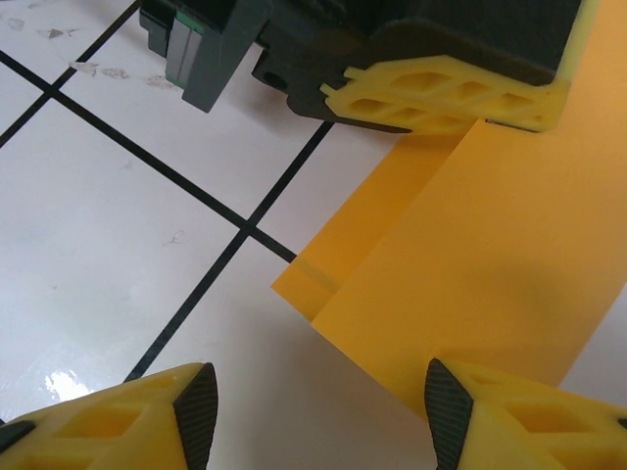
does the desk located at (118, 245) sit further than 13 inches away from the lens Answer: no
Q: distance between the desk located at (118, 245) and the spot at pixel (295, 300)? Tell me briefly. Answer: Somewhere around 2.7 inches.
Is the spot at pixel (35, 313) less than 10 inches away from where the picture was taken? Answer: yes
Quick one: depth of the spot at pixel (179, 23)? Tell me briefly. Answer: Close to 2.9 inches.
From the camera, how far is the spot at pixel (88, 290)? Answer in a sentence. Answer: The depth is 5.3 inches.
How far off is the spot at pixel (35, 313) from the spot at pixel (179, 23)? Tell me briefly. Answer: Just about 4.5 inches.
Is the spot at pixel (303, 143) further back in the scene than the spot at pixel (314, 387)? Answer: yes
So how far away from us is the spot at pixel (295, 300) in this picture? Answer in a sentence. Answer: The camera is 5.3 inches from the spot at pixel (295, 300).
